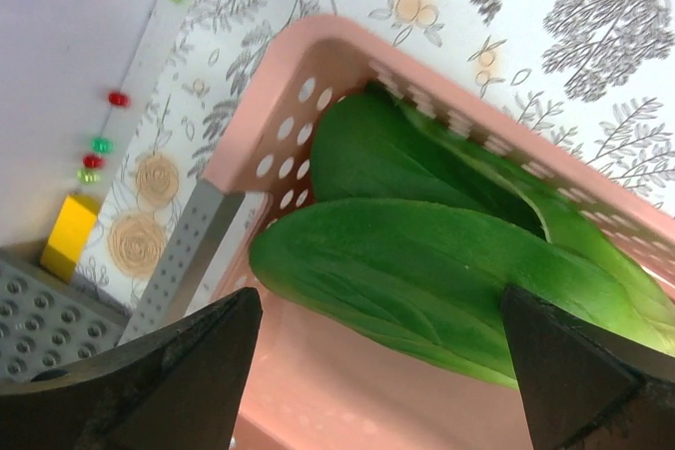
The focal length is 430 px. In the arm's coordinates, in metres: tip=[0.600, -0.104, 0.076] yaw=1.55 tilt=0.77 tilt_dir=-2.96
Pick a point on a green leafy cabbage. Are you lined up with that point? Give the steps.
Green leafy cabbage: at (403, 270)
Spot straight below the gripper: (380, 297)
Error right in the image ~ 0.009 m
Error up in the image ~ 0.010 m
Image right, in the arm's axes = (cos(yaw), sin(yaw)) = (cos(1.55), sin(1.55)) = (0.021, 1.000)
Image up, in the arm's axes = (-sin(yaw), cos(yaw)) = (-1.000, 0.021)
Move = error right * image right + error up * image up = 0.009 * (0.021, 1.000) + 0.010 * (-1.000, 0.021) = (-0.010, 0.009) m
Target = tip + move = (0.600, -0.104) + (-0.010, 0.009) = (0.590, -0.095) m
Distance to move = sqrt((-0.010)**2 + 0.009**2) = 0.013 m
Lined up (within 0.02 m)? 0.013 < 0.02, so yes
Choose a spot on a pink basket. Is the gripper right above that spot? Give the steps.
Pink basket: at (354, 409)
Spot straight below the gripper: (380, 297)
Error right in the image ~ -0.029 m
Error up in the image ~ -0.081 m
Image right, in the arm's axes = (cos(yaw), sin(yaw)) = (cos(1.55), sin(1.55)) = (0.021, 1.000)
Image up, in the arm's axes = (-sin(yaw), cos(yaw)) = (-1.000, 0.021)
Move = error right * image right + error up * image up = -0.029 * (0.021, 1.000) + (-0.081) * (-1.000, 0.021) = (0.080, -0.031) m
Target = tip + move = (0.600, -0.104) + (0.080, -0.031) = (0.680, -0.135) m
Distance to move = sqrt(0.080**2 + (-0.031)**2) = 0.086 m
Lined up (within 0.02 m)? 0.086 >= 0.02, so no
